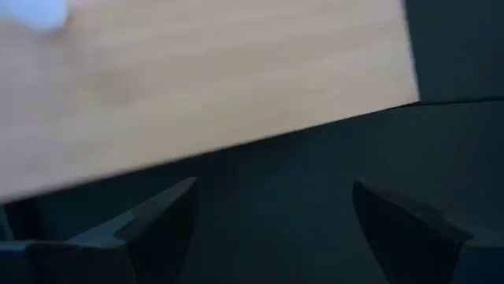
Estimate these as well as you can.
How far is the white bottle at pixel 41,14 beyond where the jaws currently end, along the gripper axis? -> Looks like 116 mm.
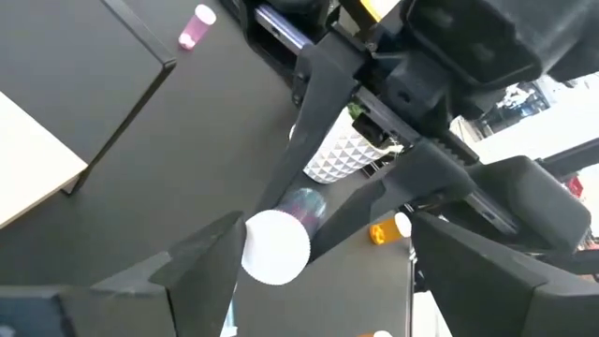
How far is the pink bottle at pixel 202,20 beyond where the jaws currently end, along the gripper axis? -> Looks like 351 mm.
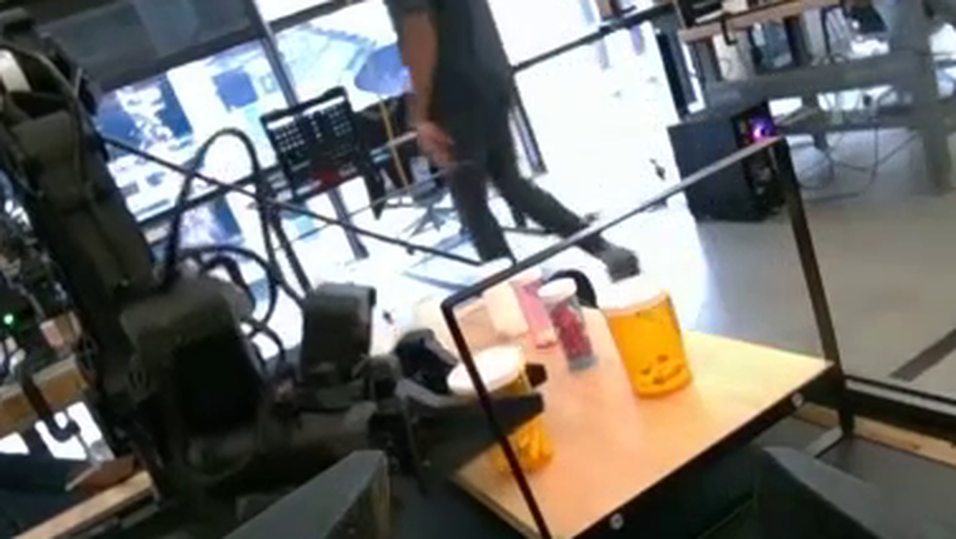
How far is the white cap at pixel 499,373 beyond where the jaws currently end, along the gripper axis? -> Looks like 323 mm.
